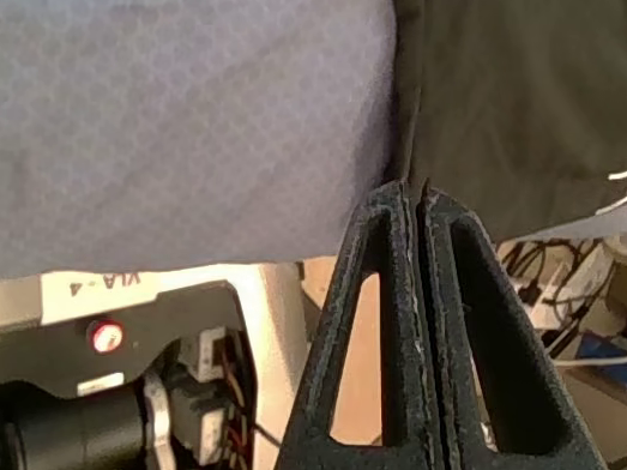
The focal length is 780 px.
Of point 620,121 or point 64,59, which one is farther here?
point 620,121

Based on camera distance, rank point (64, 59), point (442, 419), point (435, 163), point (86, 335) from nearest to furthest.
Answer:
1. point (442, 419)
2. point (64, 59)
3. point (435, 163)
4. point (86, 335)

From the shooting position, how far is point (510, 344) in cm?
9.7

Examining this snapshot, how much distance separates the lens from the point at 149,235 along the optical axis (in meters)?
0.30

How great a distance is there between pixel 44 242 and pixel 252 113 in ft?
0.28

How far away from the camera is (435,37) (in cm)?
30.7

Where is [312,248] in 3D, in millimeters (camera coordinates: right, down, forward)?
(0, 7, 360)

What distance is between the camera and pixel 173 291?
690mm

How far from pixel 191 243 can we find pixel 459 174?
0.12 m

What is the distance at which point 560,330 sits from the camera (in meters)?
1.52

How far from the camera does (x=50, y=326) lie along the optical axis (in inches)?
24.60

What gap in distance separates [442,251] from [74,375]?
1.978 ft

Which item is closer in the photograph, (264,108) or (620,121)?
(264,108)

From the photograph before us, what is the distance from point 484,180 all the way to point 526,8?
3.19 inches

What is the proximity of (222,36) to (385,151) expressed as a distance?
100mm

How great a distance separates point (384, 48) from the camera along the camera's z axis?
0.988ft

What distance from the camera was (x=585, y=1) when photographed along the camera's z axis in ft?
1.16

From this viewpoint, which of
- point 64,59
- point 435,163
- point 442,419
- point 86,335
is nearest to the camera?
point 442,419

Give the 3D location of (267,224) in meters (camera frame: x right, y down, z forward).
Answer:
(-0.019, -0.004, 0.330)

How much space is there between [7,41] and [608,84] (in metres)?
0.29

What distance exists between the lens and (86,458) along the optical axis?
717mm

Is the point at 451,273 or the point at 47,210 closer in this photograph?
the point at 451,273

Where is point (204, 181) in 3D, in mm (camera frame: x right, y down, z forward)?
(-41, -20, 294)
